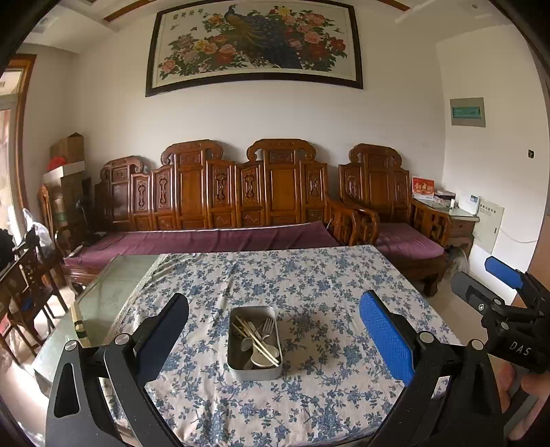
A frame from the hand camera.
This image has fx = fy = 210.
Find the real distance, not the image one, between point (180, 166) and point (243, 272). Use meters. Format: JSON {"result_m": 1.129}
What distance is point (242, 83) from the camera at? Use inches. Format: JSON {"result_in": 54.3}
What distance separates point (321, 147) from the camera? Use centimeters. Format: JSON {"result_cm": 157.9}
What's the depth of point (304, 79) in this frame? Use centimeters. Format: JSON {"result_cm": 137.9}
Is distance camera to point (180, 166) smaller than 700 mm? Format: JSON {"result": false}
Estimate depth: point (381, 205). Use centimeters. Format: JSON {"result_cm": 161.8}
